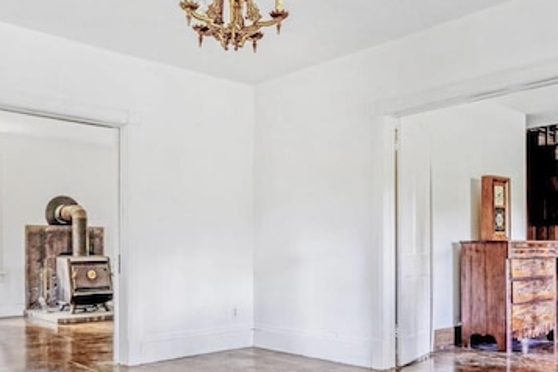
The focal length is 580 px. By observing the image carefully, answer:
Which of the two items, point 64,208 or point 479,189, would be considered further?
point 64,208

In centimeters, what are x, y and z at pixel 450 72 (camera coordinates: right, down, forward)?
(132, -86, 461)

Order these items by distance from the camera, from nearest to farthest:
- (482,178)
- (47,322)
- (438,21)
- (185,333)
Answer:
(438,21)
(185,333)
(482,178)
(47,322)

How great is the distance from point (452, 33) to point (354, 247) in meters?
1.93

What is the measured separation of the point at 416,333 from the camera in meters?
5.28

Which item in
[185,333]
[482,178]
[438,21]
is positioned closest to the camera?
[438,21]

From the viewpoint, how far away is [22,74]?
4594mm

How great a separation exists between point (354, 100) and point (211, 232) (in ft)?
6.15

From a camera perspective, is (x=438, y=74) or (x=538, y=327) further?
(x=538, y=327)

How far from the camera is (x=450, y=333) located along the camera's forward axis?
6.13 metres

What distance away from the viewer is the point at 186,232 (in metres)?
5.58

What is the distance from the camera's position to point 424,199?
18.5ft

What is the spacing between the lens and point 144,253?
17.1ft

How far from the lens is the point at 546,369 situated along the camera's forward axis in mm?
4847

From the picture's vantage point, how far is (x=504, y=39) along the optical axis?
14.1ft

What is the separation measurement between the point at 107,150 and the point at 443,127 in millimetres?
5983

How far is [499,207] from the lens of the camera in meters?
6.45

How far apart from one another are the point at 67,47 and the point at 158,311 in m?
2.42

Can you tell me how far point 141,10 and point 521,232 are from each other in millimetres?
5803

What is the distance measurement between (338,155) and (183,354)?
237 centimetres

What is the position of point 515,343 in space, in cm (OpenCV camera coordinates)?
(246, 165, 604)

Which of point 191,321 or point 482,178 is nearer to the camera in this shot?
point 191,321

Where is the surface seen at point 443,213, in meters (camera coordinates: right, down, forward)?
(1.74, 0.30, 6.23)
